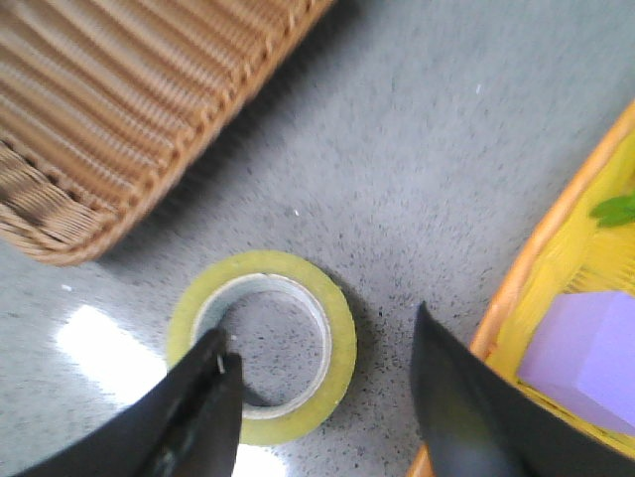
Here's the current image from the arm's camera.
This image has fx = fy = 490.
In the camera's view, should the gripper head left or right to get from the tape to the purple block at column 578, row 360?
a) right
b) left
a
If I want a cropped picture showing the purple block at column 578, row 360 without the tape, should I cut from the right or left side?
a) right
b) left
b
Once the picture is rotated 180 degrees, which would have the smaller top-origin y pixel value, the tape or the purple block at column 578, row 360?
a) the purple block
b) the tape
a
